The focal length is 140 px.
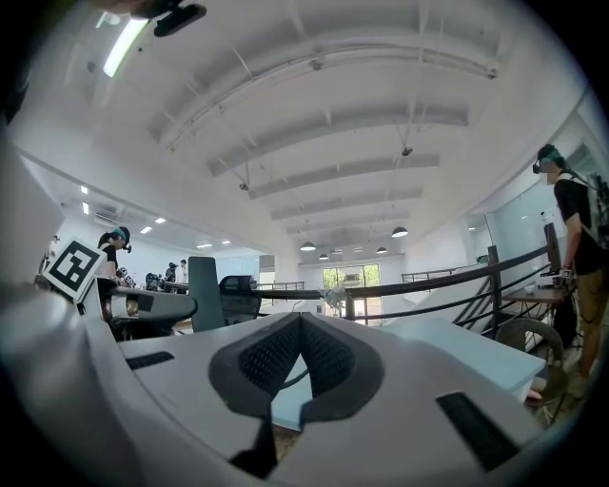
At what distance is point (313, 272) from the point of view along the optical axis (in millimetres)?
7240

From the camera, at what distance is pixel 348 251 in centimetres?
702.6

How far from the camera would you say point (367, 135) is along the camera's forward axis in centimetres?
237.3

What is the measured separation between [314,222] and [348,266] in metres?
2.89

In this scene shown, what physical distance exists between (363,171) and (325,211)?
2.16 metres

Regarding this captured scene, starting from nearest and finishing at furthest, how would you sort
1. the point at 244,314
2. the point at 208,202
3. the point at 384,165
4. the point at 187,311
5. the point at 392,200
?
1. the point at 187,311
2. the point at 244,314
3. the point at 384,165
4. the point at 208,202
5. the point at 392,200

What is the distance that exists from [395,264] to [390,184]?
434.3 cm

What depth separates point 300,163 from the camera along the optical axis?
3.27 m

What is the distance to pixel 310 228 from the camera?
20.936ft

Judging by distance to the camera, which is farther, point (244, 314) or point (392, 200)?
point (392, 200)

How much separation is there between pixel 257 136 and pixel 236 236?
11.189ft

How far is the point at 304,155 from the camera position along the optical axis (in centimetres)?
302.1

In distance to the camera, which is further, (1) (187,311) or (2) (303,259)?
(2) (303,259)

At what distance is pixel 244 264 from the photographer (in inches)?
252.35

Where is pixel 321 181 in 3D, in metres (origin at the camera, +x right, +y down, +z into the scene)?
(0.455, -1.644, 3.712)

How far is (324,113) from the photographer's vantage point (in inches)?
78.76

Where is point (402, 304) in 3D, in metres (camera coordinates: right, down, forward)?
(4.392, 2.820, 5.364)
